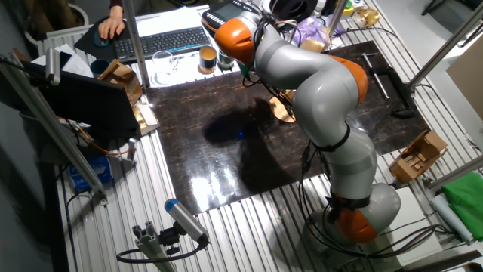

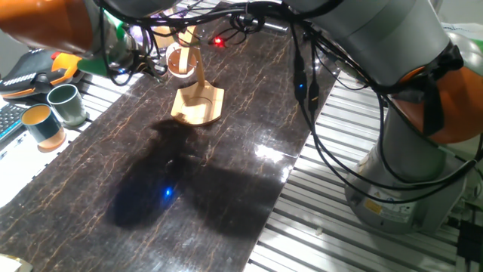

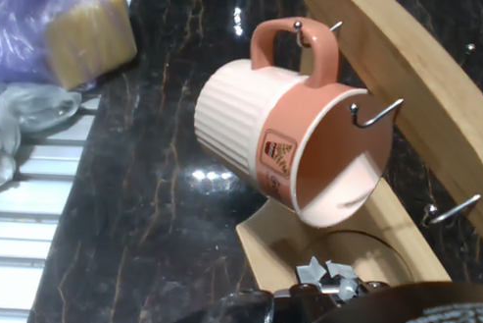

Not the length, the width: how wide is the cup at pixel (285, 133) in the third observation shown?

approximately 8.2 centimeters

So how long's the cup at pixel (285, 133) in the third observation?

approximately 12.2 centimeters

